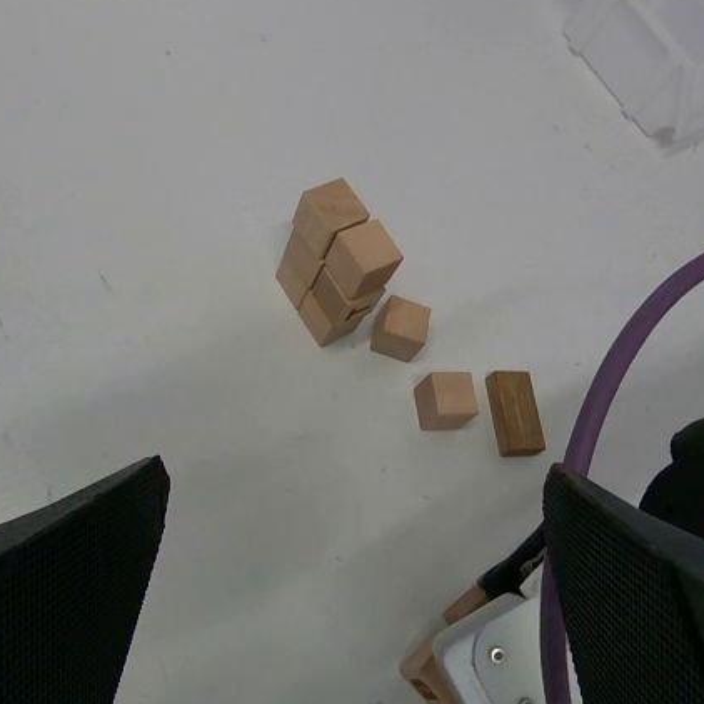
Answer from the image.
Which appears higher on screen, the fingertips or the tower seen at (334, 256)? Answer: the tower seen at (334, 256)
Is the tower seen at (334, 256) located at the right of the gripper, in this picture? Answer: no
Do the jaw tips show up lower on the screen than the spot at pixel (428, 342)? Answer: yes
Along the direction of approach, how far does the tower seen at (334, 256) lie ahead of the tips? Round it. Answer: 22 cm
